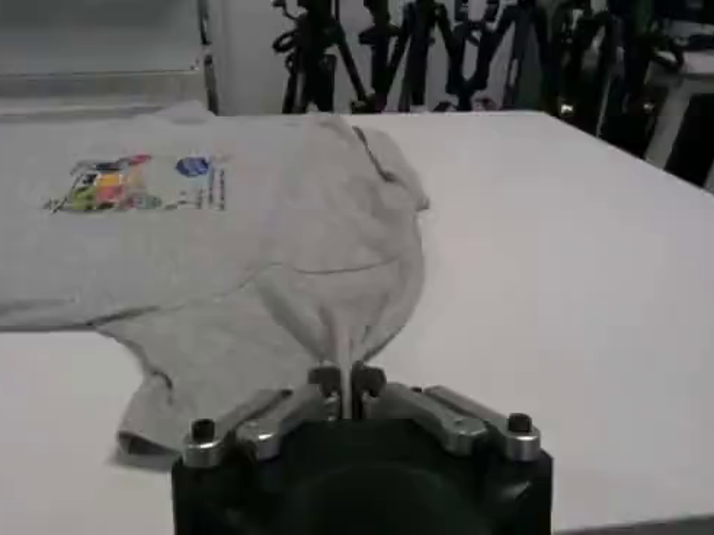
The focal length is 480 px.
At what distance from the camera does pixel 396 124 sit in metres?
0.642

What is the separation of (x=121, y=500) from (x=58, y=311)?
14.1 cm

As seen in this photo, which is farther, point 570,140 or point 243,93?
point 243,93

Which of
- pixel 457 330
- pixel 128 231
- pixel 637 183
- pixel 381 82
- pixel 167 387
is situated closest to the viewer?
pixel 167 387

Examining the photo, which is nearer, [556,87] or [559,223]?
[559,223]

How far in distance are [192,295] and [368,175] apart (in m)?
0.216

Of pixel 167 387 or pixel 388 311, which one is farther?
pixel 388 311

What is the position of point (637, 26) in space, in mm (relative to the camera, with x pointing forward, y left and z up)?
(1244, -704, 603)

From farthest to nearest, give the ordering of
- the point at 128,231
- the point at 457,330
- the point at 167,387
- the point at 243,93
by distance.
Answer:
the point at 243,93, the point at 128,231, the point at 457,330, the point at 167,387

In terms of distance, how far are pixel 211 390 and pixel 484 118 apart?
587 mm

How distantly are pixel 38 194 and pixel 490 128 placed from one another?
0.521 m

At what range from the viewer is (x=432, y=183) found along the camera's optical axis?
46.3cm

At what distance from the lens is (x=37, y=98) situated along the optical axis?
1040 mm

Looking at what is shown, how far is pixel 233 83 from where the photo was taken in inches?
56.58

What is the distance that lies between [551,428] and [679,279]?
7.16 inches

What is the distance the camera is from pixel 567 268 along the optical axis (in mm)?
336

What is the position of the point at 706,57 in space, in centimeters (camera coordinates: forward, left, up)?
(134.2, -93.9, 56.5)

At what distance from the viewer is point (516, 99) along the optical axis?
4.209 ft

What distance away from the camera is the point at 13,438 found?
19.6cm

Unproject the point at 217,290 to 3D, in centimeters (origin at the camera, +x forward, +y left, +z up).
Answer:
(29.1, 8.6, -1.4)

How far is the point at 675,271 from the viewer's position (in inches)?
13.25

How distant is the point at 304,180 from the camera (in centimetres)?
43.7

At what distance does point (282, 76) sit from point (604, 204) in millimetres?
1236
